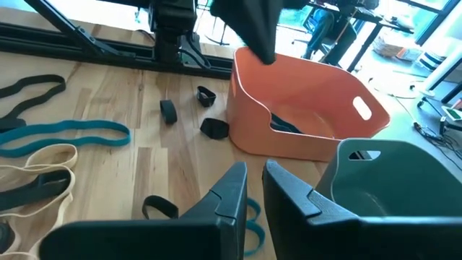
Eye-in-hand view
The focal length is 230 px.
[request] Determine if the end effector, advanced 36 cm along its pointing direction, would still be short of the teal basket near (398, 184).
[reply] Nope
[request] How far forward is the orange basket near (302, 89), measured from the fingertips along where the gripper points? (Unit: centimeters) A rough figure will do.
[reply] About 43 cm
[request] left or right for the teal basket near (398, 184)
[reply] Right
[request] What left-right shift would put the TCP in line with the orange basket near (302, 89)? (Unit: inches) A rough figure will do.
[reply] 5 in to the right
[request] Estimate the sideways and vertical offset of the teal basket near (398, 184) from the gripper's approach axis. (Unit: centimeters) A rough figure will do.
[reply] 25 cm to the right, 16 cm down
